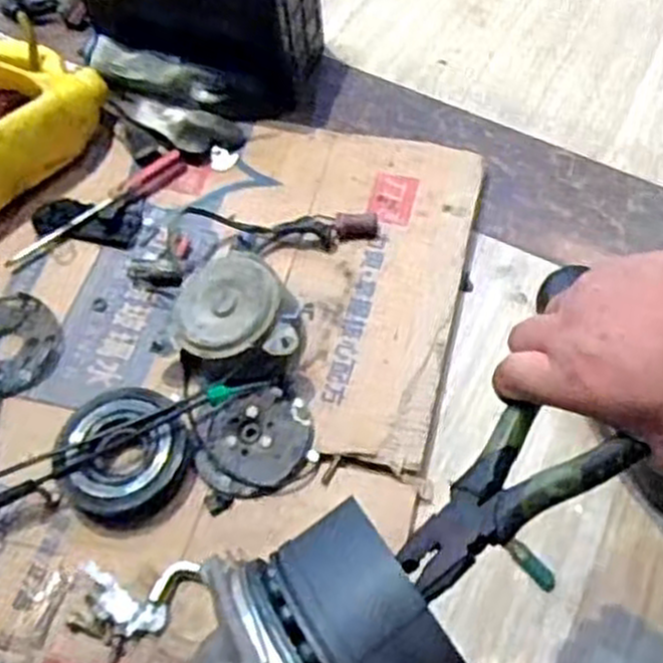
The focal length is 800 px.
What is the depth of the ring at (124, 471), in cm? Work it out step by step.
Edges: (122, 387), (122, 527)
Actual span across the view ≈ 11.7 cm
Span in the image = 527 − 387 = 140 px
Depth = focal length × actual span / span in the image = 800 × 11.7 / 140 = 66.9 cm
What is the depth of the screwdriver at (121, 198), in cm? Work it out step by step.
Edges: (10, 270), (183, 158)
Actual span across the view ≈ 21.0 cm
Span in the image = √((183 − 10)² + (270 − 158)²) = 206 px
Depth = focal length × actual span / span in the image = 800 × 21.0 / 206 = 81.6 cm
